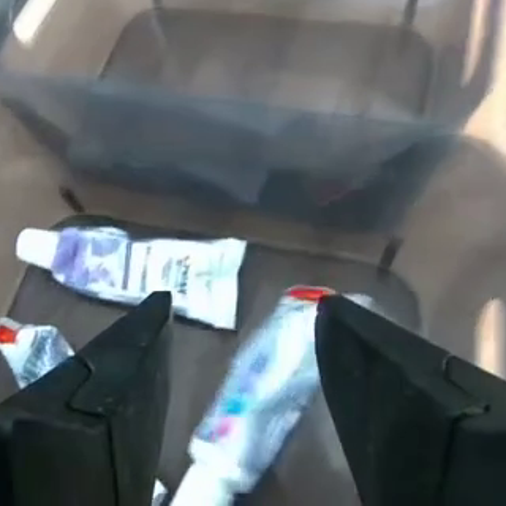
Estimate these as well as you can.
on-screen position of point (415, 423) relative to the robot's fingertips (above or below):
Below
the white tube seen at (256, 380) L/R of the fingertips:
Right
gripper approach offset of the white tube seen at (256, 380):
5.4 centimeters
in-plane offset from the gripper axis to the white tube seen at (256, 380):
Right: 1.2 centimeters, down: 5.9 centimeters
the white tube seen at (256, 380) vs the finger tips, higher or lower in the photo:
Lower
